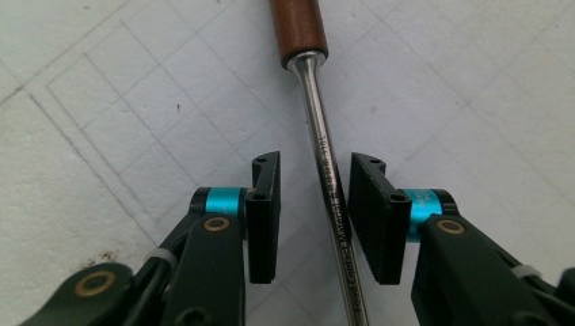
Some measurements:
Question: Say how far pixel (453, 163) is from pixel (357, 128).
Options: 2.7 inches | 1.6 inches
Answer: 1.6 inches

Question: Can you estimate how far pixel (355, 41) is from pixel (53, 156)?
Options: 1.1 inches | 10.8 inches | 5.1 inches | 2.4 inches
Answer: 5.1 inches

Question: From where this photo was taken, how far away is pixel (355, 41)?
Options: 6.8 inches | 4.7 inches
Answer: 4.7 inches

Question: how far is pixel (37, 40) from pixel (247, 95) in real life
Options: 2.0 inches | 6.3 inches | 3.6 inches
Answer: 3.6 inches

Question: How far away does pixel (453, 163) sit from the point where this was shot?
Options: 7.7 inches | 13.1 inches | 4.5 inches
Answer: 4.5 inches

